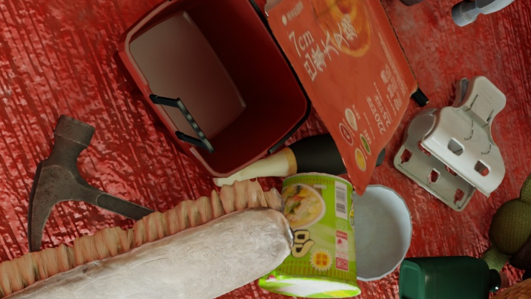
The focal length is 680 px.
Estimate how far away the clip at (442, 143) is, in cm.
79.1
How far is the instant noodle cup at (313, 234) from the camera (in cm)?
66.5
